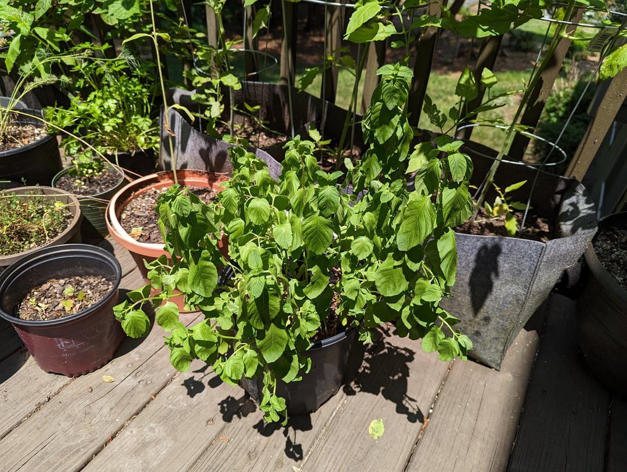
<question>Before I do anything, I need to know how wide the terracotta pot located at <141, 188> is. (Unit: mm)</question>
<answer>292</answer>
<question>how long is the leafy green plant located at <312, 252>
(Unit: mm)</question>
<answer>568</answer>
